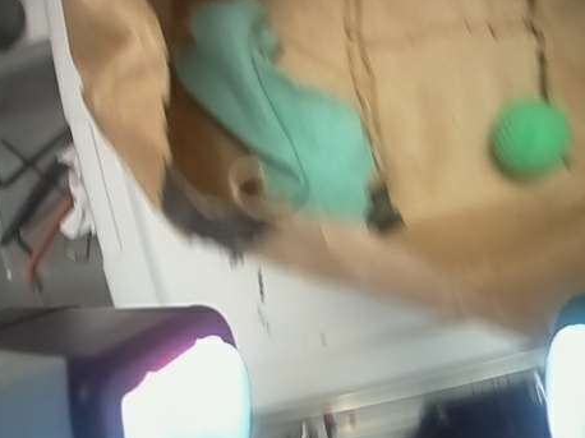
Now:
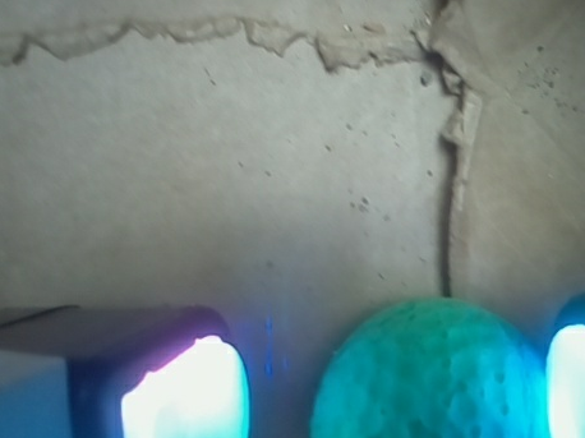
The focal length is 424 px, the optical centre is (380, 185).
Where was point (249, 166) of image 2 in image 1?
[474, 74]
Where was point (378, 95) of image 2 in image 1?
[514, 45]
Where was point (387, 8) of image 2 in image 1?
[515, 14]
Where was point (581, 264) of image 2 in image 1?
out of view
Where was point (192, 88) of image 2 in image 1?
[454, 52]
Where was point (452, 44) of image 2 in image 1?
[540, 23]
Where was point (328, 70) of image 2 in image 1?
[496, 40]
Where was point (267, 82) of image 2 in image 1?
[477, 46]
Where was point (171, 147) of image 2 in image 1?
[450, 71]
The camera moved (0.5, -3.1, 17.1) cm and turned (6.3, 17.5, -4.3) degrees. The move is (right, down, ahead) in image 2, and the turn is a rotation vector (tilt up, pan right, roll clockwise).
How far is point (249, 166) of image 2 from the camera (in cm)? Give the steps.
In image 1: (474, 74)
Lens distortion: small
Without the rotation = (474, 74) rotated by (-6.3, -17.5, 4.3) degrees = (348, 127)
Shift in x = 348 - 249 = 99 px
Pixels from centre = 348 - 380 = -32 px
Depth = (focal length × move right - pixels from centre × move ahead) / shift = (424 × 0.5 - (-32) × 17.1) / 99 = (212 - (-547.2)) / 99 = 759.2 / 99 = 7.7 cm
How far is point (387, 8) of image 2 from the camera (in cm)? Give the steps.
In image 1: (515, 14)
Lens distortion: small
Without the rotation = (515, 14) rotated by (-6.3, -17.5, 4.3) degrees = (389, 78)
Shift in y = 78 - 8 = 70 px
Pixels from centre = 78 - 185 = -107 px
Depth = (focal length × move down - pixels from centre × move ahead) / shift = (424 × (-3.1) - (-107) × 17.1) / 70 = (-1314.4 - (-1829.7)) / 70 = 515.3 / 70 = 7.4 cm
